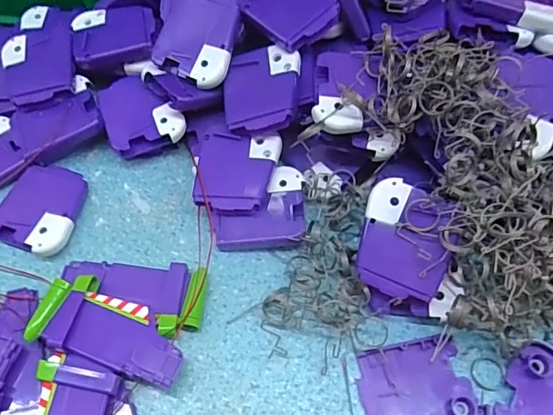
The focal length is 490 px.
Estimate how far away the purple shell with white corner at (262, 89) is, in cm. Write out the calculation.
Edges: (263, 47), (263, 132)
Physical span ≈ 5.7 cm
Span in pixels = 132 − 47 = 85 px
Depth = focal length × physical span / span in pixels = 490 × 5.7 / 85 = 32.9 cm
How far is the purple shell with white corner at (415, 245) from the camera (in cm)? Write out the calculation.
Edges: (399, 177), (399, 298)
Physical span ≈ 6.8 cm
Span in pixels = 298 − 177 = 121 px
Depth = focal length × physical span / span in pixels = 490 × 6.8 / 121 = 27.5 cm
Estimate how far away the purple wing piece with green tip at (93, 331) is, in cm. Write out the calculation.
Edges: (34, 311), (182, 363)
Physical span ≈ 9.0 cm
Span in pixels = √((182 − 34)² + (363 − 311)²) = 157 px
Depth = focal length × physical span / span in pixels = 490 × 9.0 / 157 = 28.1 cm
